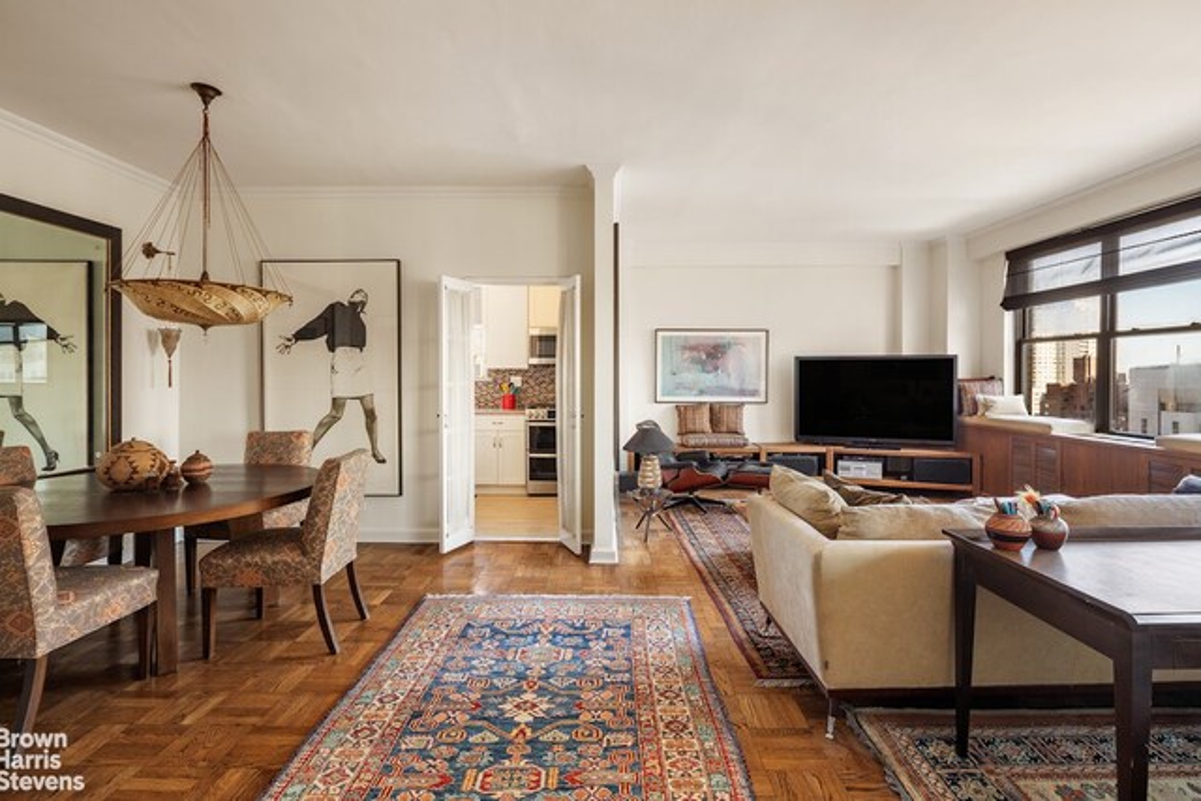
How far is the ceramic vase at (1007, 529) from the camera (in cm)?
184.9
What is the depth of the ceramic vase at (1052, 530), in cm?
184.2
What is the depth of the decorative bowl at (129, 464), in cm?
281.6
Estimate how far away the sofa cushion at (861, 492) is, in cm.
261.4
